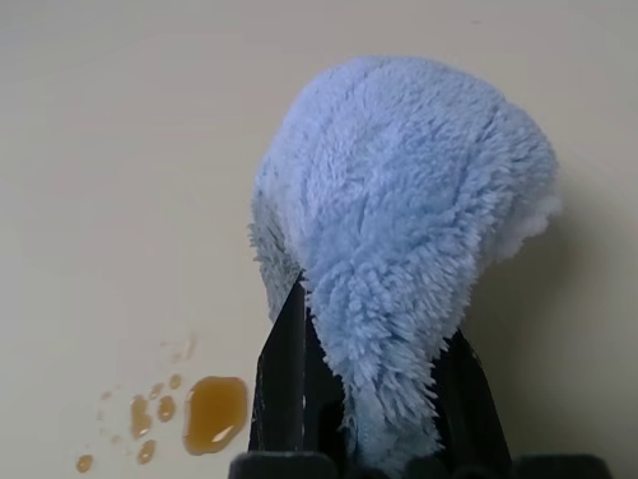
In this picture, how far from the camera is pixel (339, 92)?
98 millimetres
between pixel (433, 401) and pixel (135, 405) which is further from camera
pixel (135, 405)
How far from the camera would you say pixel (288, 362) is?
85 millimetres
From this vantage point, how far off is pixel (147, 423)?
175 millimetres
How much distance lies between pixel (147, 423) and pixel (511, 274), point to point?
132 millimetres
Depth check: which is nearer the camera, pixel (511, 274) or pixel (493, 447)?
pixel (493, 447)
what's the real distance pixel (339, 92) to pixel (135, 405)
141 millimetres
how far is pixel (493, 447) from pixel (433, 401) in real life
10 millimetres
